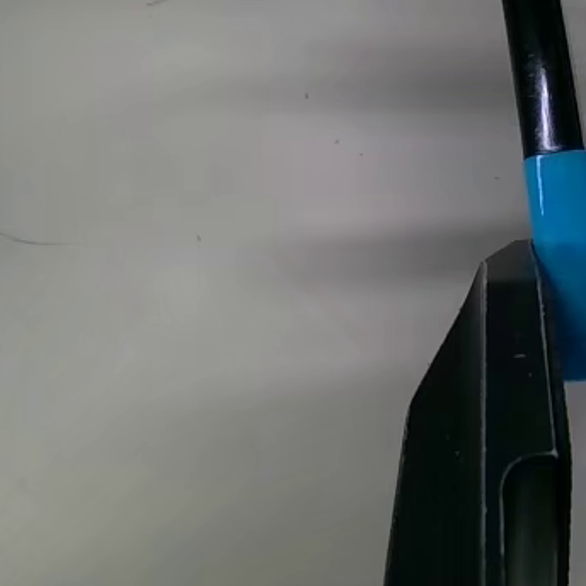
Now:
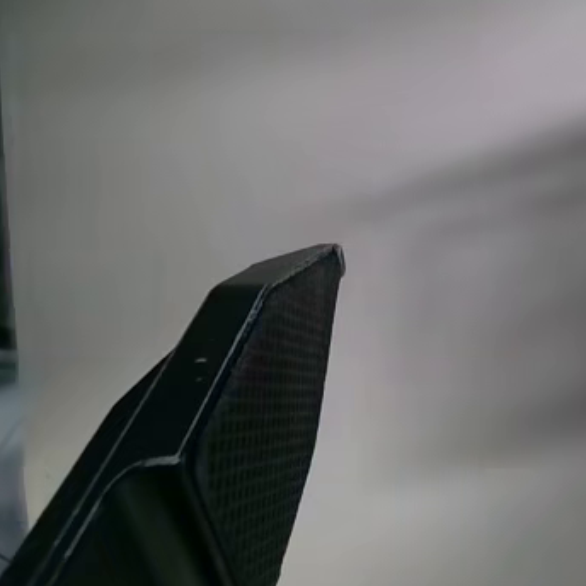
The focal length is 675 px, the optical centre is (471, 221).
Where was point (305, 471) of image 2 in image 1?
on the gripper
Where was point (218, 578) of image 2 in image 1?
on the gripper
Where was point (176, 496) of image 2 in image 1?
on the gripper
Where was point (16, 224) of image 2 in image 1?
out of view
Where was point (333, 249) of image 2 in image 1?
on the gripper
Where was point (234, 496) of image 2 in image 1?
on the gripper
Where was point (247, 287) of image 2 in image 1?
on the gripper
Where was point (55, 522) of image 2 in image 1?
on the gripper
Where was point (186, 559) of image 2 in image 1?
on the gripper
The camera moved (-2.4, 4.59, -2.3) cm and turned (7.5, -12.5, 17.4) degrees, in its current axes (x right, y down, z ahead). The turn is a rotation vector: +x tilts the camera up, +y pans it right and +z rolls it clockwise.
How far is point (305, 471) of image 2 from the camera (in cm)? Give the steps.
Match in image 1: it moves with the camera, so can't triangulate
Estimated depth ≈ 8.2 cm
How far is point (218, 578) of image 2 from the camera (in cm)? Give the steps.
Match in image 1: it moves with the camera, so can't triangulate
Estimated depth ≈ 6.2 cm
